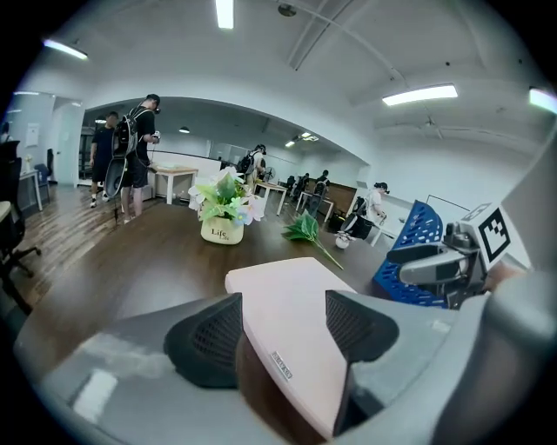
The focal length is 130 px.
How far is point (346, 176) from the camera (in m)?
3.757
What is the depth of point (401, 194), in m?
2.202
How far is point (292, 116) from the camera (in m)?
2.094
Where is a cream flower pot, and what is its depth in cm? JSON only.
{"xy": [219, 230], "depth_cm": 32.7}
